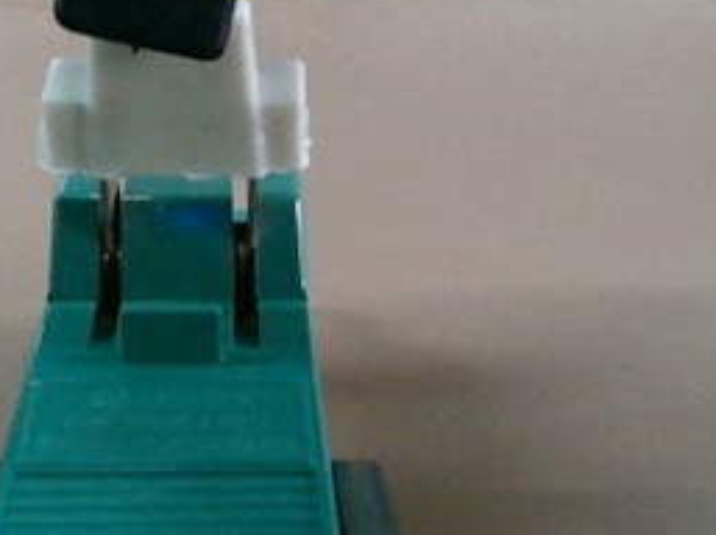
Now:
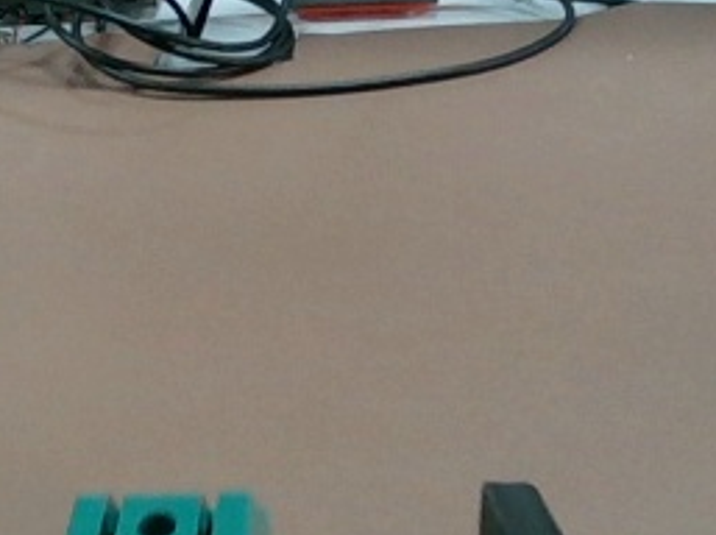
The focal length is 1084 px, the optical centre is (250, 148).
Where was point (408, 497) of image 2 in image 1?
[435, 255]
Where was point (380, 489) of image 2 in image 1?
[402, 248]
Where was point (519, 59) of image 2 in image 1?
out of view
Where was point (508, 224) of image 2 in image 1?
[501, 70]
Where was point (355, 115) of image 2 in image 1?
[322, 0]
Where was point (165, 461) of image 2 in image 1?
hidden
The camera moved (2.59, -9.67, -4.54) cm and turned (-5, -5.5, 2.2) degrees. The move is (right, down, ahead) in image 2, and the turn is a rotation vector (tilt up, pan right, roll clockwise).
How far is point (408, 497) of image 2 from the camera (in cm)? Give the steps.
Match in image 1: (435, 255)
Lens distortion: small
Without the rotation = (435, 255) rotated by (5, 5.5, -2.2) degrees = (545, 152)
Parallax in y = 152 − 497 = -345 px
Pixels from centre = 152 − 148 = 4 px
Depth = (focal length × move down − pixels from centre × move ahead) ÷ parallax = (1084 × (-9.67) − 4 × (-4.54)) ÷ (-345) = (-10482.28 − (-18.16)) ÷ (-345) = -10464.12 ÷ (-345) = 30.3 cm
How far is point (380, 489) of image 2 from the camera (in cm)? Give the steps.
Match in image 1: (402, 248)
Lens distortion: small
Without the rotation = (402, 248) rotated by (5, 5.5, -2.2) degrees = (511, 146)
Parallax in y = 146 − 489 = -343 px
Pixels from centre = 146 − 148 = -2 px
Depth = (focal length × move down − pixels from centre × move ahead) ÷ parallax = (1084 × (-9.67) − (-2) × (-4.54)) ÷ (-343) = (-10482.28 − 9.08) ÷ (-343) = -10491.36 ÷ (-343) = 30.6 cm
